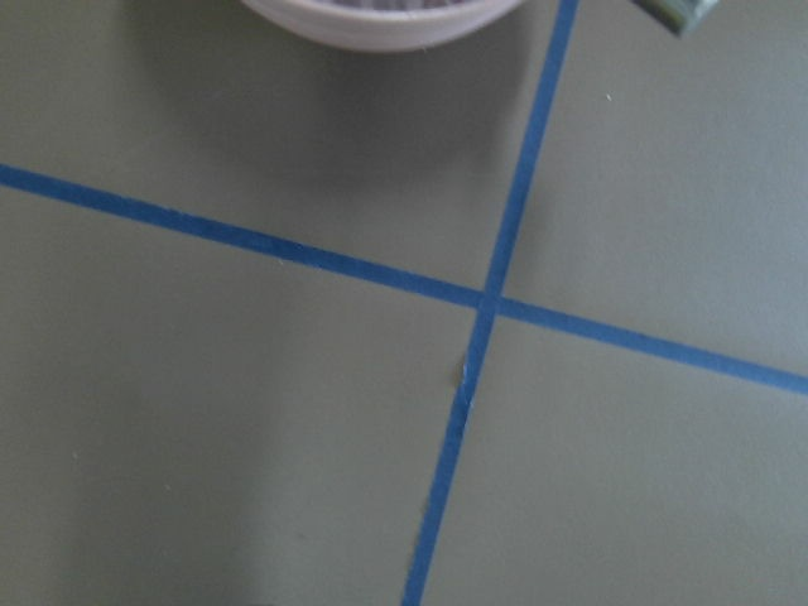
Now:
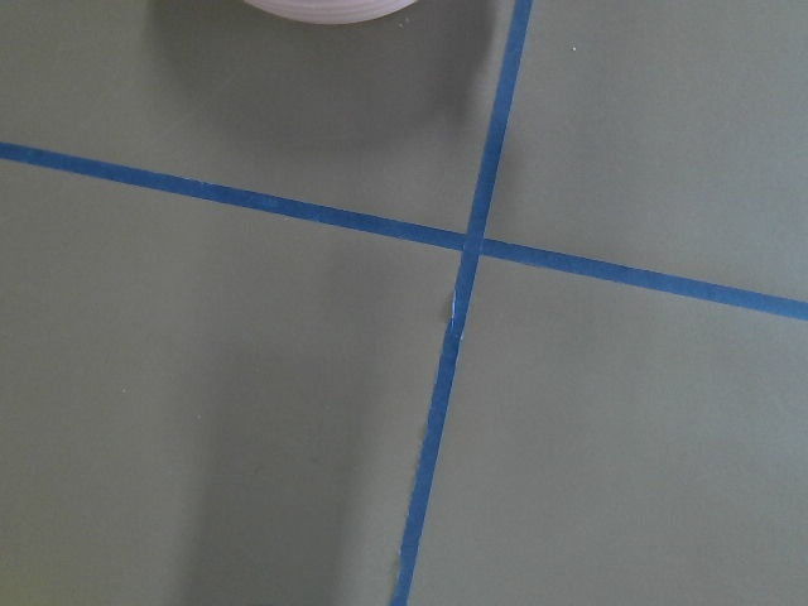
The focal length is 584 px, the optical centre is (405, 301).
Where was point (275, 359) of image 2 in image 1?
[262, 423]
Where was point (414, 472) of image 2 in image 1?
[413, 550]
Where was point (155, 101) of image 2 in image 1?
[127, 110]
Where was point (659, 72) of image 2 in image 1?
[691, 130]
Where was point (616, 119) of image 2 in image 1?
[645, 177]
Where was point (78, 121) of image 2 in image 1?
[26, 126]
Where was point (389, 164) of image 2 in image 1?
[402, 208]
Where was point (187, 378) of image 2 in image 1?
[155, 442]
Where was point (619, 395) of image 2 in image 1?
[629, 470]
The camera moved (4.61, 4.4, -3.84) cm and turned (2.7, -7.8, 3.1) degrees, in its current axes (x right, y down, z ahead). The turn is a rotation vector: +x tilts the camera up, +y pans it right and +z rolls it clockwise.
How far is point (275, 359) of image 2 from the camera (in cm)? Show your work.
In image 1: (262, 423)
Lens distortion: small
Corrected for the turn = (262, 423) rotated by (-2.7, 7.8, -3.1) degrees = (350, 454)
Shift in y = 454 - 359 = 95 px
Pixels from centre = 454 - 301 = 153 px
Depth = (focal length * move down - pixels from centre * move ahead) / shift = (584 * 4.4 - 153 * (-3.84)) / 95 = (2569.6 - (-587.52)) / 95 = 3157.12 / 95 = 33.2 cm
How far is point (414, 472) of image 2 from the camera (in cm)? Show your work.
In image 1: (413, 550)
Lens distortion: small
Corrected for the turn = (413, 550) rotated by (-2.7, 7.8, -3.1) degrees = (509, 584)
Shift in y = 584 - 472 = 112 px
Pixels from centre = 584 - 301 = 283 px
Depth = (focal length * move down - pixels from centre * move ahead) / shift = (584 * 4.4 - 283 * (-3.84)) / 112 = (2569.6 - (-1086.72)) / 112 = 3656.32 / 112 = 32.6 cm
